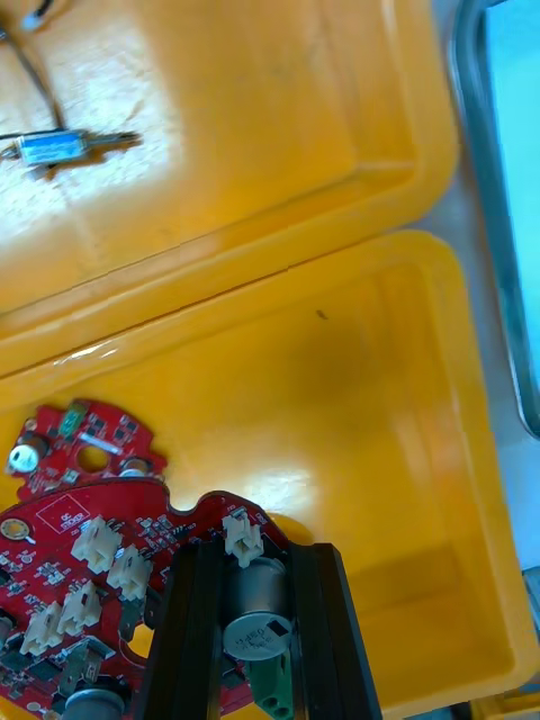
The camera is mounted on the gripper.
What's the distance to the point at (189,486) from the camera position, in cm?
29.2 centimeters.
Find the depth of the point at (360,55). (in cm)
19.0 centimeters.
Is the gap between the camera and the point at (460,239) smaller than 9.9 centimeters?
No.
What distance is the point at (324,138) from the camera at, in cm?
22.4 centimeters.
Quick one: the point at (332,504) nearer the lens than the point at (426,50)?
No.
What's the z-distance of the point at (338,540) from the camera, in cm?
31.3 centimeters.
